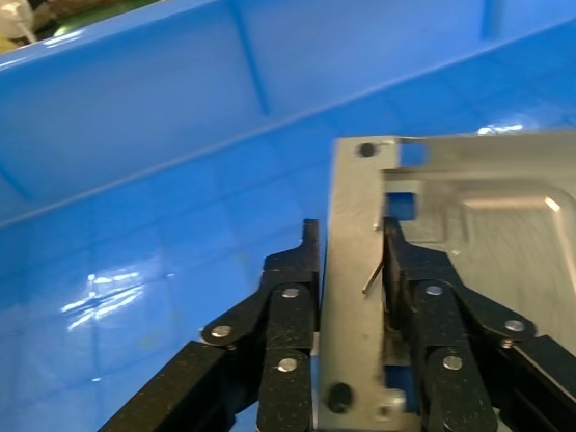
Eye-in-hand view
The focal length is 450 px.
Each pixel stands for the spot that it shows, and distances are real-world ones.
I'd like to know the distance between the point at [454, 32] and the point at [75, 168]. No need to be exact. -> Best guess: 27 cm.
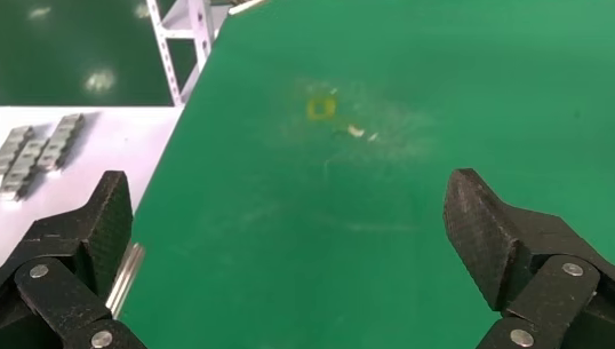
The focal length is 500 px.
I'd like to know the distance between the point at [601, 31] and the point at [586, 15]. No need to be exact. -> Best guess: 4 cm.
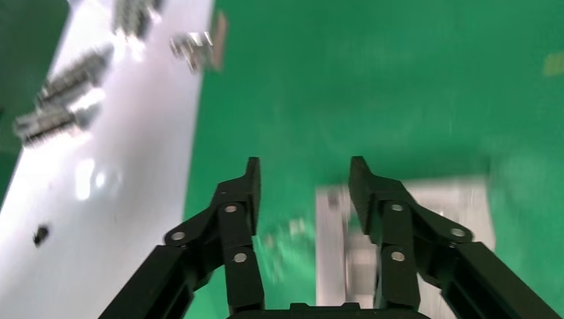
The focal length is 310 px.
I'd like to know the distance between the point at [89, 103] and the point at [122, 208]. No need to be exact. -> Best guess: 27 cm.
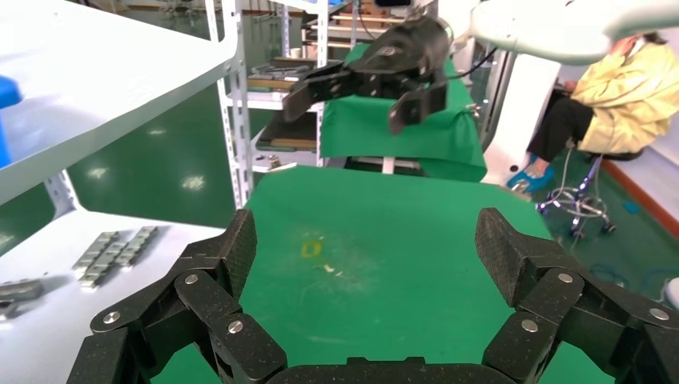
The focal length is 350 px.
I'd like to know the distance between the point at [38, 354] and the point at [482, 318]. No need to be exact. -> Best guess: 74 cm.
